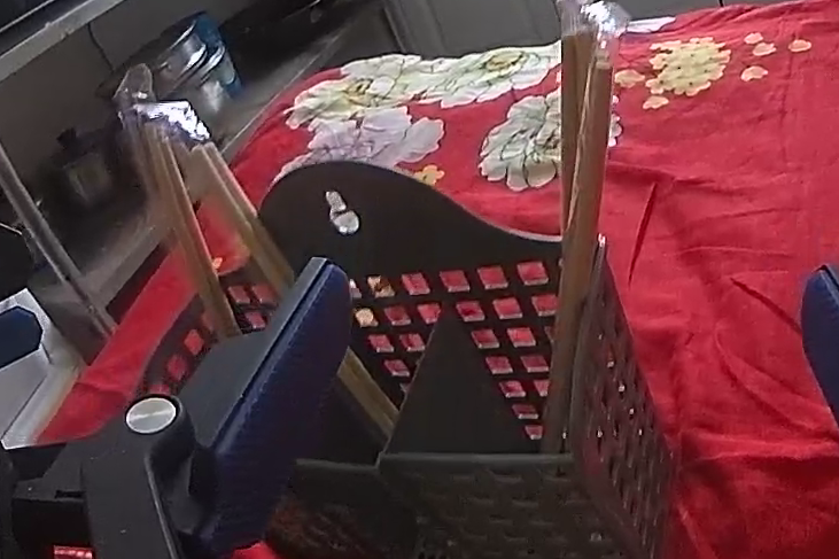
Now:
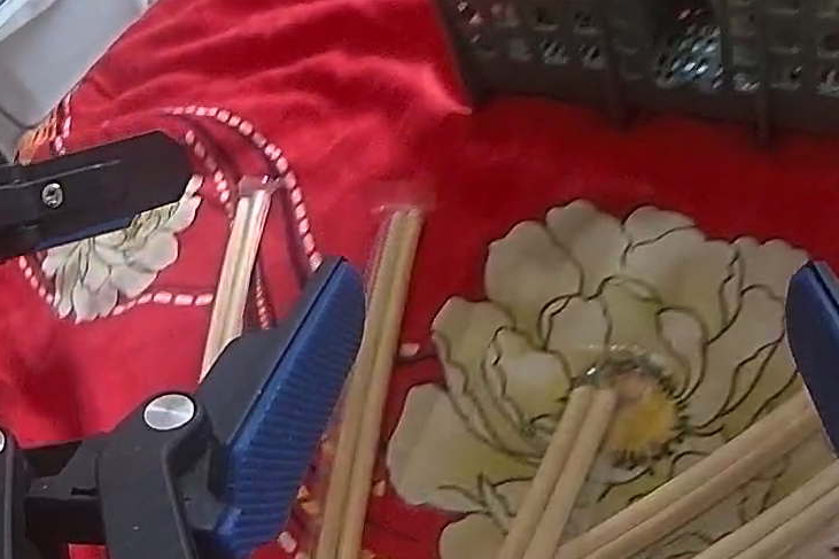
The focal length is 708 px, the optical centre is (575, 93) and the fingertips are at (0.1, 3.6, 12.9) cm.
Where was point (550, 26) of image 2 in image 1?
[322, 532]
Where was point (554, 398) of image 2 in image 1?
out of view
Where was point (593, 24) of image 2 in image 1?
[349, 535]
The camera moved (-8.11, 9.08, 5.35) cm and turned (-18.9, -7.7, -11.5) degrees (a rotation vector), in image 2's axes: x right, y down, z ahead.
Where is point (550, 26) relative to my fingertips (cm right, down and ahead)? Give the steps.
Match in image 1: (322, 532)
Lens distortion: too large to triangulate
Depth ≈ 22.7 cm
Right of the camera = (x − centre x) × depth / focal length = (550 − 575) × 22.7 / 708 = -0.8 cm
Down from the camera = (y − centre y) × depth / focal length = (26 − 93) × 22.7 / 708 = -2.1 cm
From the fingertips = (right, down, depth) − fingertips = (-0.8, -2.1, 22.7) − (0.1, 3.6, 12.9) = (-0.9, -5.7, 9.8) cm
Would the fingertips close on that exact spot? no
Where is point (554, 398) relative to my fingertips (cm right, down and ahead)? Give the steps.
Match in image 1: out of view, so can't triangulate
Depth ≈ 16.4 cm
Right of the camera ≈ -0.5 cm
Down from the camera ≈ 7.6 cm
From the fingertips = (right, down, depth) − fingertips = (-0.5, 7.6, 16.4) − (0.1, 3.6, 12.9) = (-0.6, 4.0, 3.5) cm
Would the fingertips close on that exact spot? no
